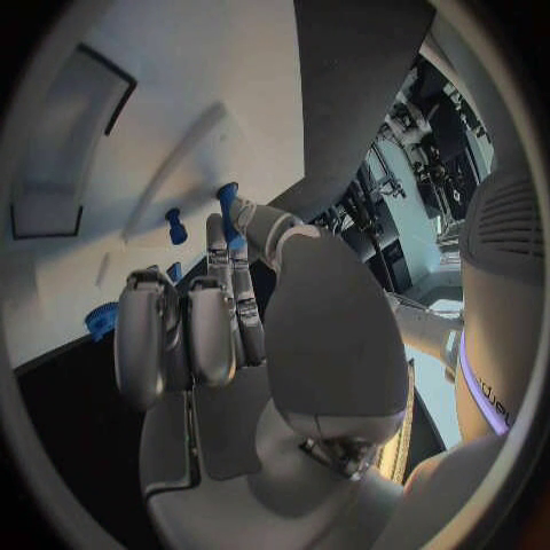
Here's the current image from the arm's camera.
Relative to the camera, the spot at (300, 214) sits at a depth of 0.42 metres.
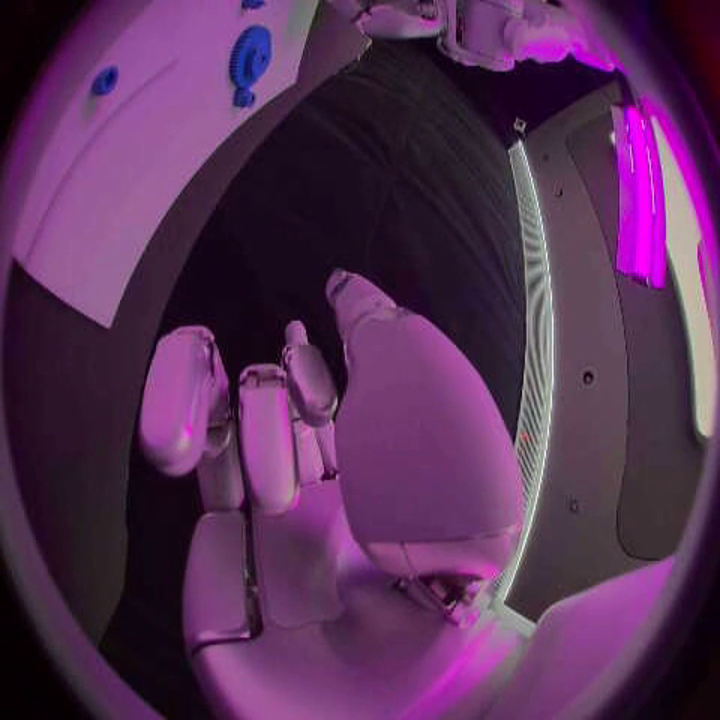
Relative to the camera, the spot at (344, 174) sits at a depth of 0.29 metres.
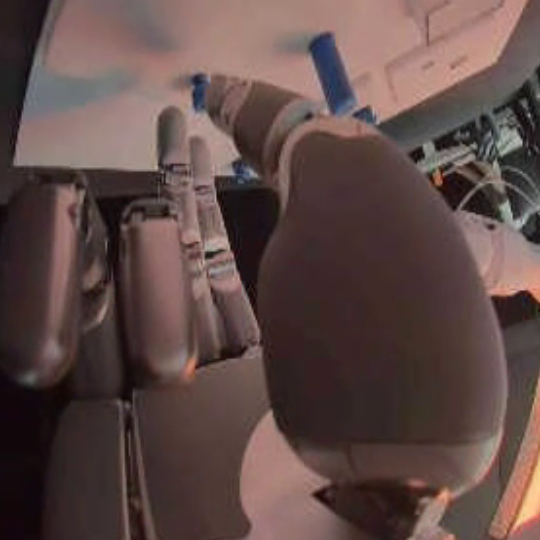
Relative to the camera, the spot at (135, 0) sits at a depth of 0.07 metres.
